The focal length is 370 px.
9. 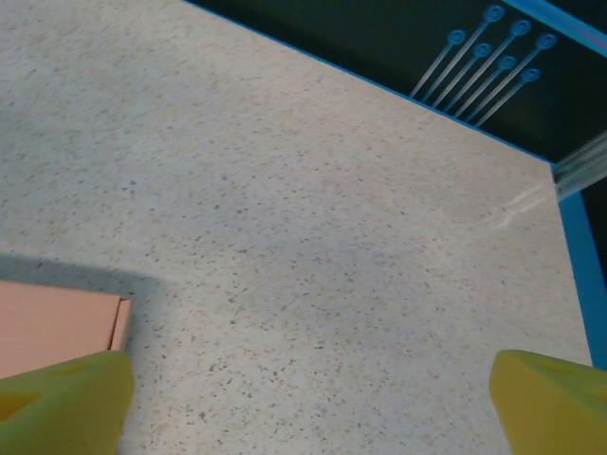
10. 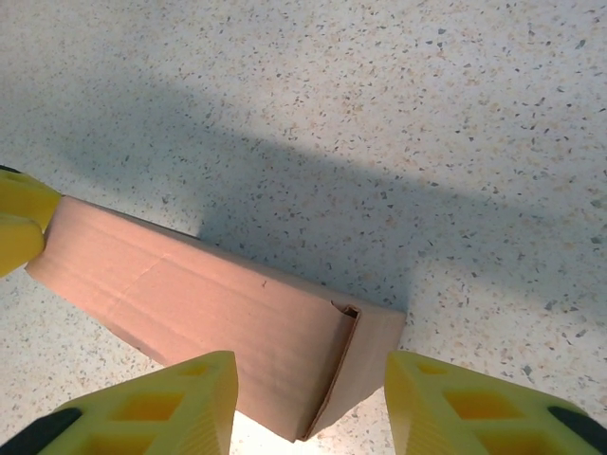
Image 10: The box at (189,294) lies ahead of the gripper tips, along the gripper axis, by four centimetres.
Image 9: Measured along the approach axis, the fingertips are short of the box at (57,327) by ten centimetres.
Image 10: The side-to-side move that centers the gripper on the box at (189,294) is four centimetres to the left.
